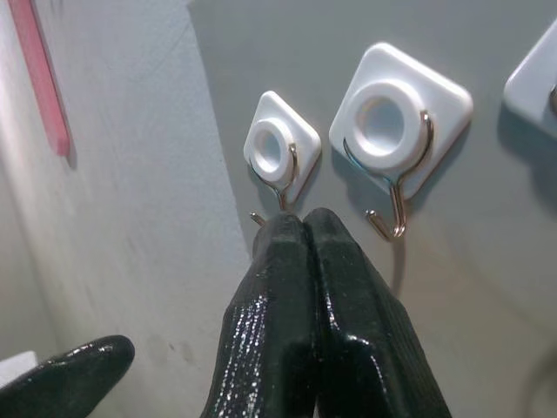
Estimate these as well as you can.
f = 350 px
Q1. The point at x=41, y=68 and the point at x=515, y=274: which of them is farther from the lens? Use a full sentence.
A1. From the camera's viewpoint, the farther of the point at x=41, y=68 and the point at x=515, y=274 is the point at x=41, y=68.

Q2. How far does the point at x=439, y=124 sit from the point at x=50, y=264 in millimeters? Use a full sentence.
A2. The segment joining the point at x=50, y=264 and the point at x=439, y=124 has a length of 1056 millimeters.

Q3. From where this photo was taken, how far away is the point at x=533, y=250 in millimeters? Use a full sentence.
A3. The z-distance from the camera to the point at x=533, y=250 is 100 millimeters.

Q4. Say the depth of the point at x=439, y=124. I need it in millimeters. Use a full sentence.
A4. The range from the camera to the point at x=439, y=124 is 109 millimeters.

